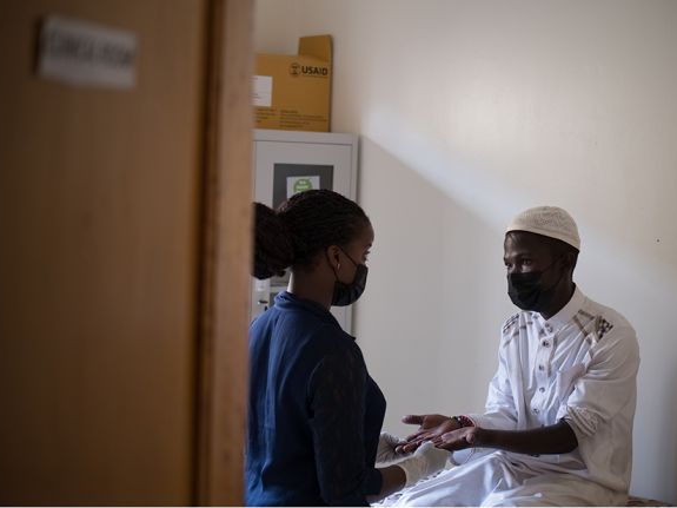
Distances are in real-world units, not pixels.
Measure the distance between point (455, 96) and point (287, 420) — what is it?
2.35m

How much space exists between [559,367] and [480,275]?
3.56 feet

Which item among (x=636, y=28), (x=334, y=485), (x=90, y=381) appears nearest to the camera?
(x=90, y=381)

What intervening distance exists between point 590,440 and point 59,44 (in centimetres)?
199

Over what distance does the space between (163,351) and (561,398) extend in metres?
1.77

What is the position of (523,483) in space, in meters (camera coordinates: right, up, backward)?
(0.56, -0.69, -2.38)

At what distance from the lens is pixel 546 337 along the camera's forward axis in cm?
256

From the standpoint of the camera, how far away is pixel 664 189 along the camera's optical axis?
8.86 ft

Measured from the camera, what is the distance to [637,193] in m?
2.80

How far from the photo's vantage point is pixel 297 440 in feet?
5.81

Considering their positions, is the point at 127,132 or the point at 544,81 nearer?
the point at 127,132

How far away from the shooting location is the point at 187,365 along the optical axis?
3.33 ft

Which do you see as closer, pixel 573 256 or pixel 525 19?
pixel 573 256

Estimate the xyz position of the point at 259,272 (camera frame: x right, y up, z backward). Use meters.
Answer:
(-0.21, -0.05, -2.04)

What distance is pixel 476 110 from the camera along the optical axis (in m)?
3.59

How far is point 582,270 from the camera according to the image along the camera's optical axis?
3008mm

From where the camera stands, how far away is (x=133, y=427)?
38.2 inches

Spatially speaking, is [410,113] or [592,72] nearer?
[592,72]

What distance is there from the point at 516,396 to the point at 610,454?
14.1 inches

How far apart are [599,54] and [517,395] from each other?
132cm

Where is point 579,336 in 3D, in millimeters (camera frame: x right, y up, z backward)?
(751, -256, -2459)

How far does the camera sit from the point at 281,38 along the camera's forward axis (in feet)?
15.5

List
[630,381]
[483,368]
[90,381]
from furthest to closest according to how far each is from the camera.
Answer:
[483,368]
[630,381]
[90,381]
